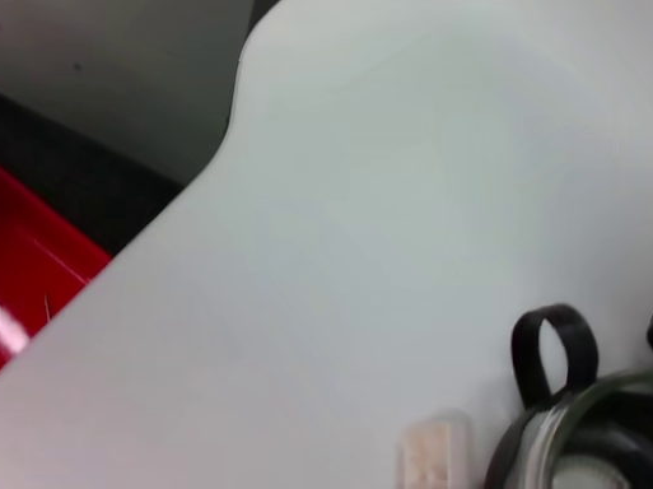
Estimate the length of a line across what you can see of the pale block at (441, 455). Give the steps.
Physical span ≈ 1.8 cm
Opposite edges: (401, 455), (466, 455)
Span in the image = 466 - 401 = 65 px
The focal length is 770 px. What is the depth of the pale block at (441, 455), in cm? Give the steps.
Depth = focal length * physical span / span in the image = 770 * 1.8 / 65 = 21.3 cm
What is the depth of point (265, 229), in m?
0.237
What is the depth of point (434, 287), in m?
0.242
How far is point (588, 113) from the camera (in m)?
0.284
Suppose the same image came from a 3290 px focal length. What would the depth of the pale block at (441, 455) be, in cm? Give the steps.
Depth = focal length * physical span / span in the image = 3290 * 1.8 / 65 = 91.1 cm
